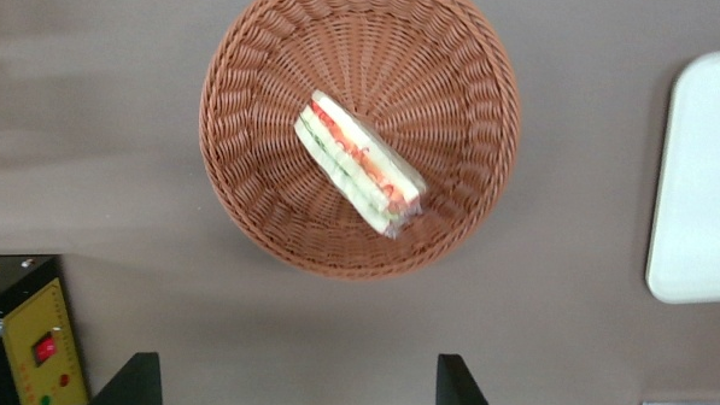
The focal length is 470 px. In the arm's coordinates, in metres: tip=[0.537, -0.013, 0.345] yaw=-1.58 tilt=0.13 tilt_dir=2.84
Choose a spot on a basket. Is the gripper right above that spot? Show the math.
Basket: pixel (256, 59)
Where the gripper would land: (332, 185)
Gap right in the picture ≈ -0.073 m
Gap up in the picture ≈ 0.108 m
Picture right, in the arm's axes = (cos(yaw), sin(yaw)) = (cos(-1.58), sin(-1.58)) = (-0.009, -1.000)
Picture up, in the arm's axes = (-sin(yaw), cos(yaw)) = (1.000, -0.009)
Move = gap right × picture right + gap up × picture up = -0.073 × (-0.009, -1.000) + 0.108 × (1.000, -0.009) = (0.109, 0.072) m
Target = tip + move = (0.537, -0.013) + (0.109, 0.072) = (0.646, 0.059) m
Length of the move = √(0.109² + 0.072²) = 0.131 m
Lined up (within 0.02 m)? 0.131 ≥ 0.02, so no
